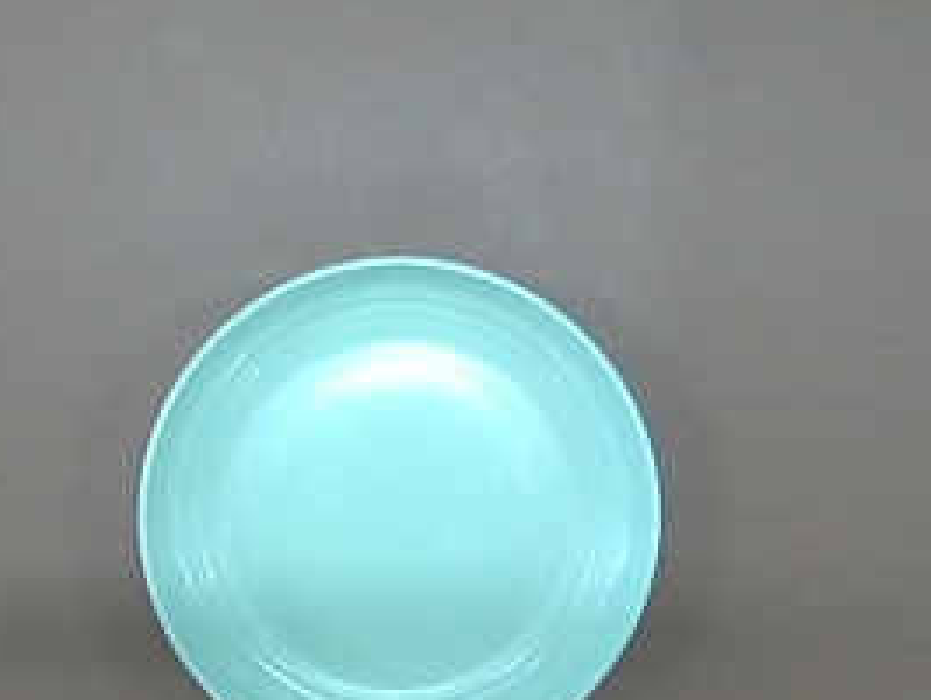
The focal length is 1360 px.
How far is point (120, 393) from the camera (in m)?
0.54
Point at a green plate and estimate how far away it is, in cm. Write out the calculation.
Position in the image: (400, 491)
Endpoints: (141, 516), (659, 516)
Span in pixels = 659 - 141 = 518 px
Real span ≈ 19.7 cm
Distance from the camera = focal length * real span / span in pixels = 1360 * 19.7 / 518 = 51.7 cm
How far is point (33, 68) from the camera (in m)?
0.53
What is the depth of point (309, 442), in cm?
53.2
